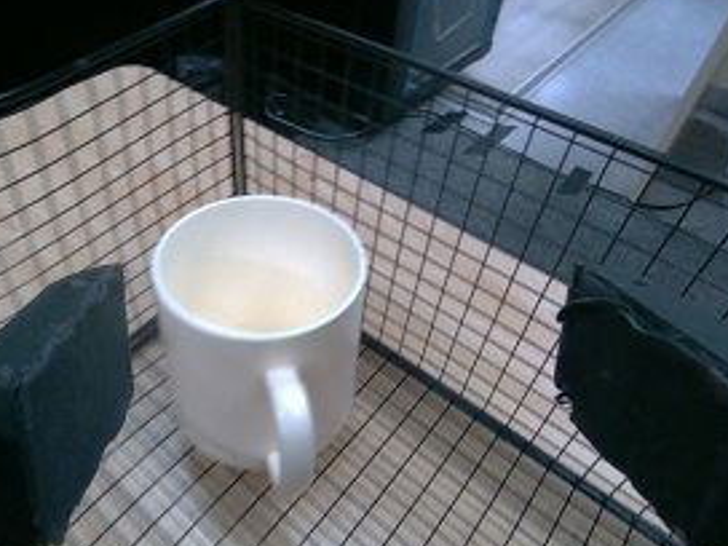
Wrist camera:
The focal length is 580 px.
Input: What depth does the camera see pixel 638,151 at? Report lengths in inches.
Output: Approximately 7 inches
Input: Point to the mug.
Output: 236,376
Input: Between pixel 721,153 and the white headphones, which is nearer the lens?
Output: Not in view
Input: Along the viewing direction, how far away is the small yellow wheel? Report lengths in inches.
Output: Small yellow wheel not found
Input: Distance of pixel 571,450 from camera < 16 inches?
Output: Yes
